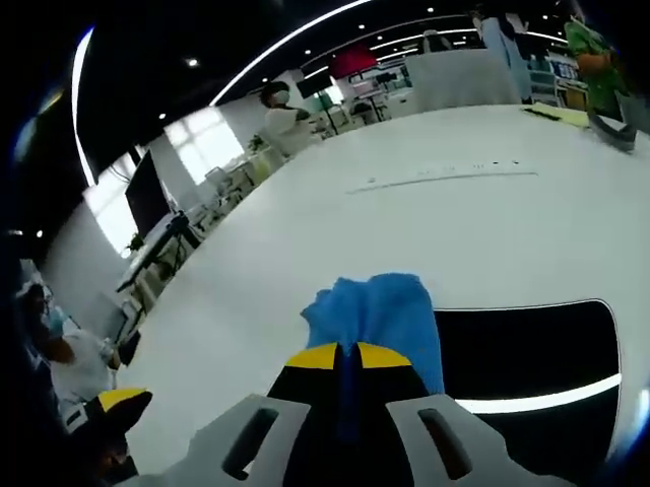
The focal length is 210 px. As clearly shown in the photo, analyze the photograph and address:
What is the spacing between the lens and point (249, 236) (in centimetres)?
36.9

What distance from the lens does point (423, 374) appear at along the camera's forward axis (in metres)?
0.09

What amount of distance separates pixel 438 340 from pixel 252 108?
620.8 centimetres

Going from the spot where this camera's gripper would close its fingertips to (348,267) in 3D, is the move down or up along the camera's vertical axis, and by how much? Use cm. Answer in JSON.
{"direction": "up", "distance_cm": 4.0}

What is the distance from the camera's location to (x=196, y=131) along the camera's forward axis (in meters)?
3.45

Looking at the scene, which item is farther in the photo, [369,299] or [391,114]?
[391,114]

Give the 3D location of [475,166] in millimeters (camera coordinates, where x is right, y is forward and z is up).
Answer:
(189, 235, 115)

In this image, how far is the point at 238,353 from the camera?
0.17 m

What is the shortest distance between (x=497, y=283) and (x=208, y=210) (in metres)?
4.29

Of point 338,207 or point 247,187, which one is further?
point 247,187

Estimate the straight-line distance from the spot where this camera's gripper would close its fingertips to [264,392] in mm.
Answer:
88

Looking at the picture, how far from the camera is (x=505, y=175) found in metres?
0.20

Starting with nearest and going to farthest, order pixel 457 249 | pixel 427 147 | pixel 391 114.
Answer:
pixel 457 249
pixel 427 147
pixel 391 114

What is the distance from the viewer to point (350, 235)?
23.8cm

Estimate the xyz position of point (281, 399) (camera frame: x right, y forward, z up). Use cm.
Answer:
(-2.0, 6.0, -5.2)

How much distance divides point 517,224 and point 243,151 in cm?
545.5

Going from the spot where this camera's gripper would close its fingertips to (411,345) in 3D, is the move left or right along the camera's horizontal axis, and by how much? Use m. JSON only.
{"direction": "right", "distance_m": 0.028}

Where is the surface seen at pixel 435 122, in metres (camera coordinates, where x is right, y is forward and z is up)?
(0.260, 0.459, 0.345)

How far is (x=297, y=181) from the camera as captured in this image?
50.5cm

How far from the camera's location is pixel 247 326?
0.649 ft

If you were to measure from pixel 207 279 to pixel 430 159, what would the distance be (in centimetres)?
42.5

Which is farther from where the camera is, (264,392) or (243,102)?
(243,102)

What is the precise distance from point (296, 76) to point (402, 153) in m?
6.16

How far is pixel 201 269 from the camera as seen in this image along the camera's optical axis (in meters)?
0.37

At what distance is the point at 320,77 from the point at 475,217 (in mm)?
3721

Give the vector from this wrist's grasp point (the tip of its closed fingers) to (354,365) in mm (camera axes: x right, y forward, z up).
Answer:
(-3, -33, -1)

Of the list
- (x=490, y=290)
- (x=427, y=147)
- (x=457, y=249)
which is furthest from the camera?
(x=427, y=147)
